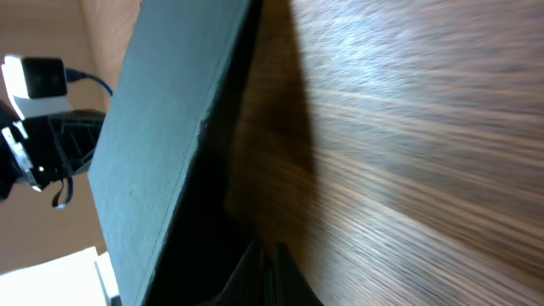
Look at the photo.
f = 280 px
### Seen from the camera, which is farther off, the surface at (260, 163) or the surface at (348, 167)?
surface at (260, 163)

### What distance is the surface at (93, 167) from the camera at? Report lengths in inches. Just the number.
9.4

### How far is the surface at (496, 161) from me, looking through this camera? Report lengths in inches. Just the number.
2.6

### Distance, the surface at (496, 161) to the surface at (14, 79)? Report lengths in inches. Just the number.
14.7

